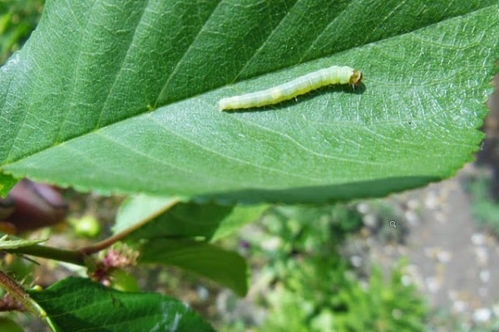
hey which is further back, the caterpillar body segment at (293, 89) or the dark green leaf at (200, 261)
The dark green leaf is further away.
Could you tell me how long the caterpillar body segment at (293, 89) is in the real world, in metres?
Looks like 0.021 metres.
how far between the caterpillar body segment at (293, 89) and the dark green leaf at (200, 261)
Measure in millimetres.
Around 45 millimetres.
